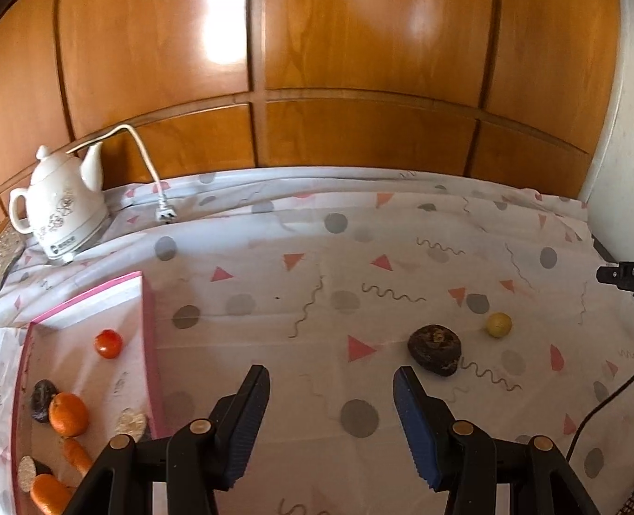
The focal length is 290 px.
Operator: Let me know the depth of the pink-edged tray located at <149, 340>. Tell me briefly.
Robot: 0.216 meters from the camera.
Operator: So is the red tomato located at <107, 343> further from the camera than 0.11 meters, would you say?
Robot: Yes
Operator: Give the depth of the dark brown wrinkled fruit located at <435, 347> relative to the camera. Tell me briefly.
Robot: Estimated at 0.212 meters.
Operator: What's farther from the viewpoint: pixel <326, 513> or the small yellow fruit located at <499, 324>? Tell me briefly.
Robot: The small yellow fruit located at <499, 324>, it's more distant.
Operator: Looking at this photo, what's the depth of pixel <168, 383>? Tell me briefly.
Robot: I'd say 0.201 meters.
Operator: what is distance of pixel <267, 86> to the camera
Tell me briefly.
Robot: That's 0.390 meters.
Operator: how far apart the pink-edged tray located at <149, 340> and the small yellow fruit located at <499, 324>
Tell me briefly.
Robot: My estimate is 0.331 meters.
